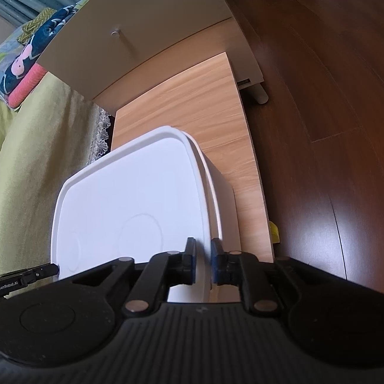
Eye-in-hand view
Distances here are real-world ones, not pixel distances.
**what is distance between the point at column 260, row 117 and the point at column 55, row 232**
The distance from the point at column 260, row 117 to the point at column 55, row 232 is 52.2 cm.

**Need the closer of the point at column 38, row 147 and the point at column 293, row 74 to the camera.**
When the point at column 38, row 147 and the point at column 293, row 74 are compared by distance to the camera, the closer is the point at column 38, row 147.

**Camera distance of the point at column 71, row 80?**
Along the camera's viewing axis, the point at column 71, row 80 is 40.8 cm out.

**Let me know the depth of the point at column 303, row 178.**
From the viewpoint of this photo, the point at column 303, row 178 is 42.2 cm away.

**Checking: how far is the point at column 55, row 232 from my camera right now?**
The camera is separated from the point at column 55, row 232 by 27.3 cm.

